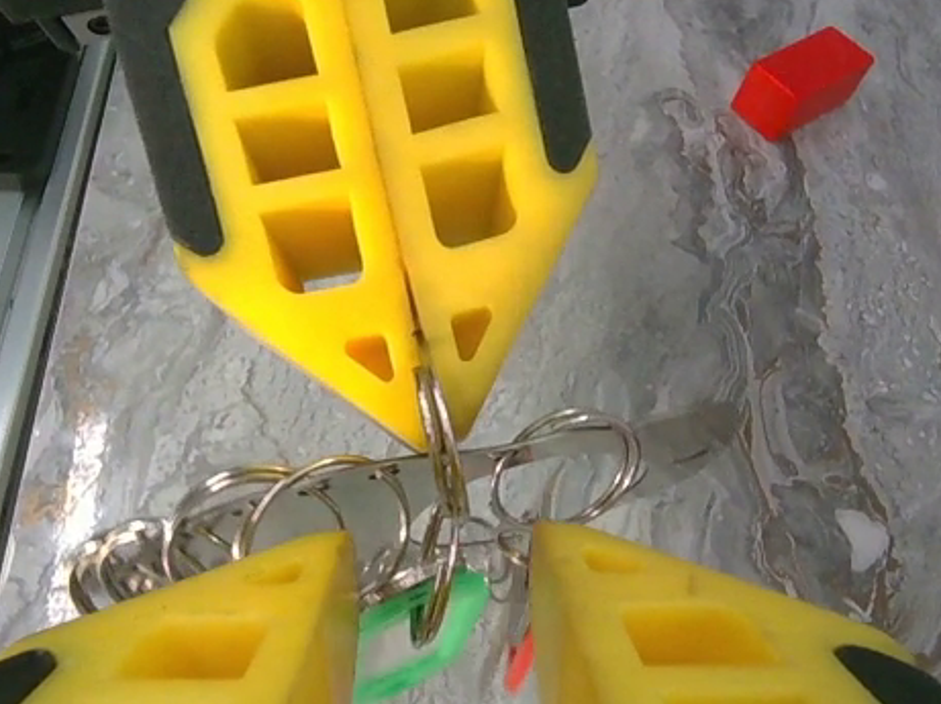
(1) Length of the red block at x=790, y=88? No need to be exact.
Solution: 7 cm.
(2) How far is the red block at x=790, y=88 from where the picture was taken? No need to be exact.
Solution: Its depth is about 37 cm.
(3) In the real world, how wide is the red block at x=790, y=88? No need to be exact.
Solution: Close to 4 cm.
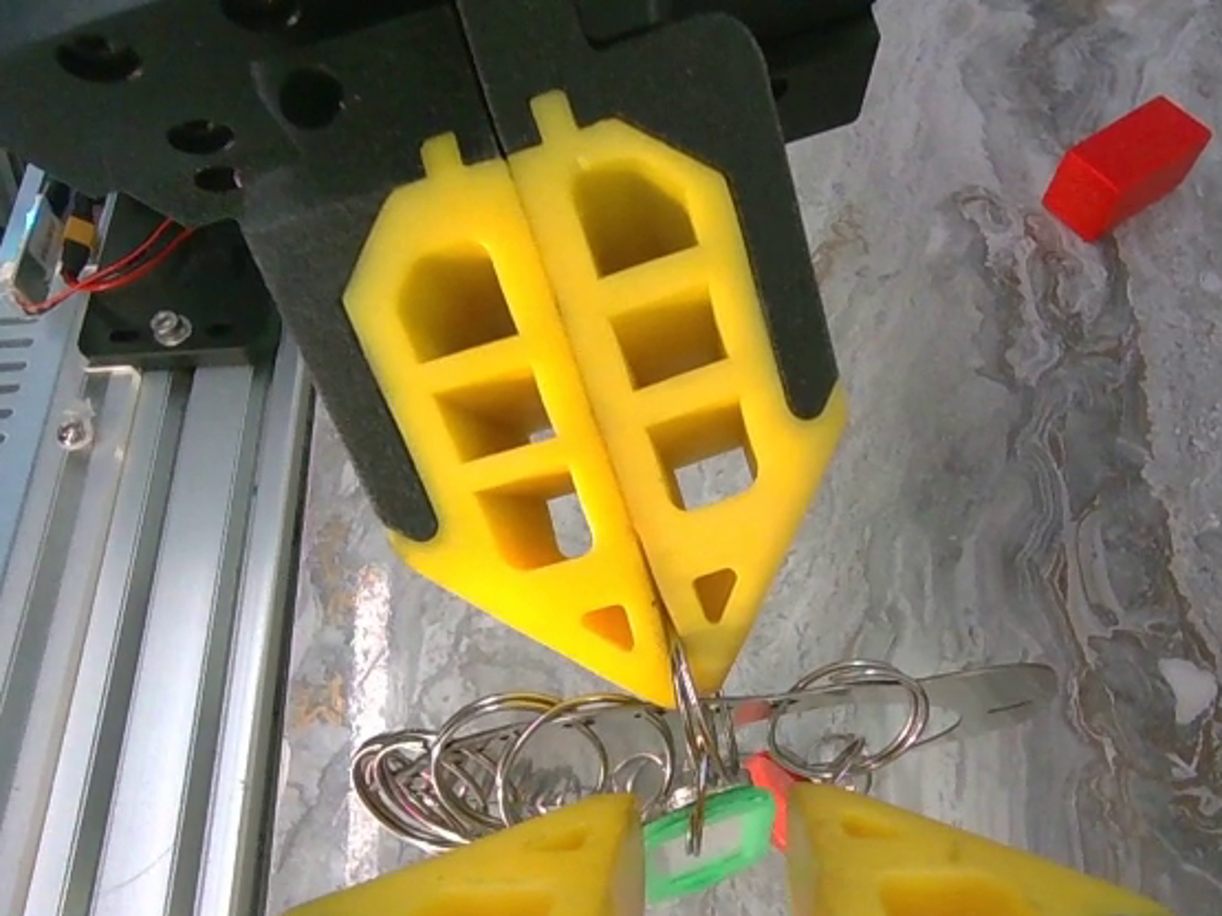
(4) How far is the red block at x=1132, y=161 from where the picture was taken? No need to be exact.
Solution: Its depth is about 35 cm.
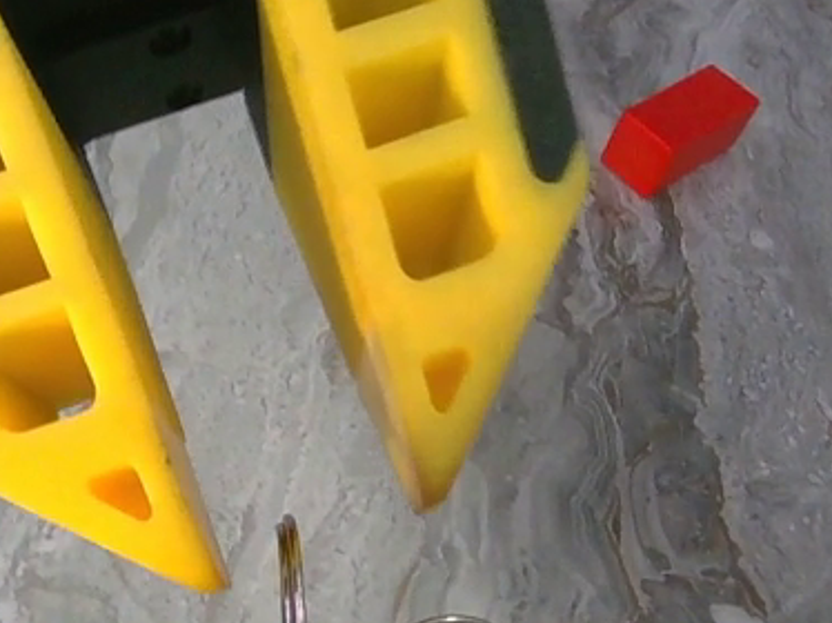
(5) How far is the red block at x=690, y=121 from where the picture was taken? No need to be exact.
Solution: Its depth is about 37 cm.
